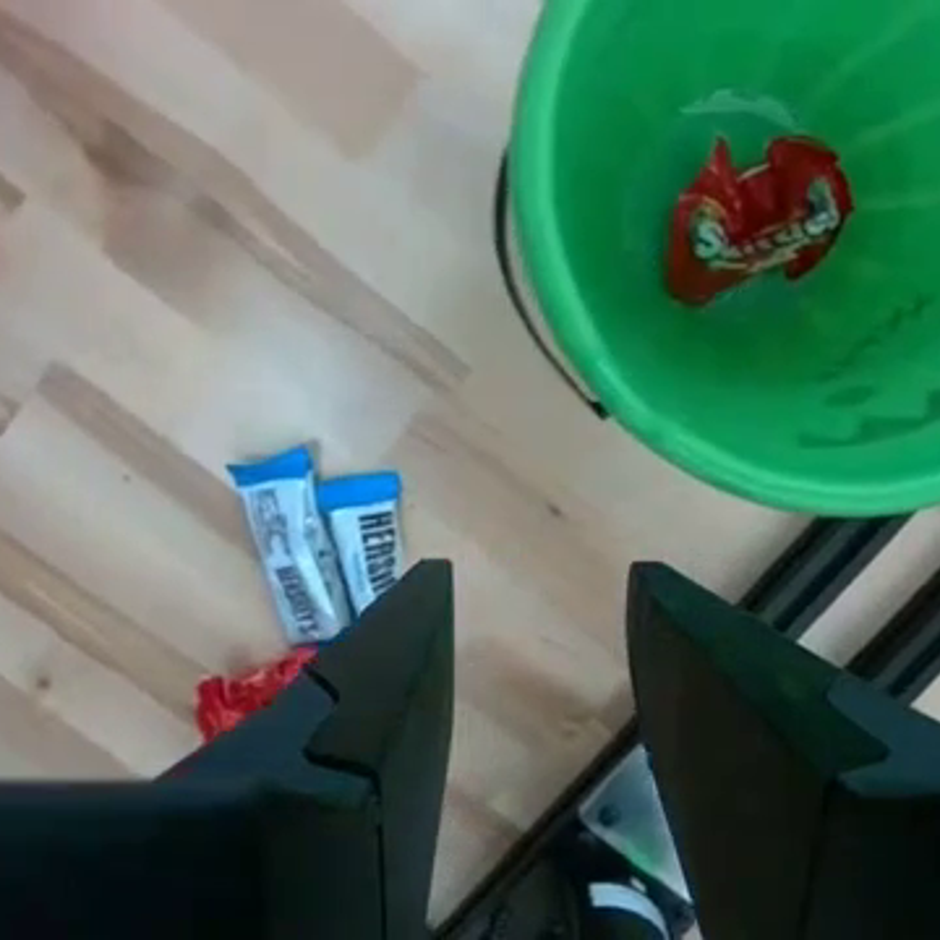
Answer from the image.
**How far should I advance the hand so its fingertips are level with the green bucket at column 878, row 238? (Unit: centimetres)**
22.7 cm.

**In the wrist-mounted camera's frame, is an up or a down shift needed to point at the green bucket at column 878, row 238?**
Up.

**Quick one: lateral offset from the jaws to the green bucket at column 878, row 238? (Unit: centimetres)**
13.6 cm right.

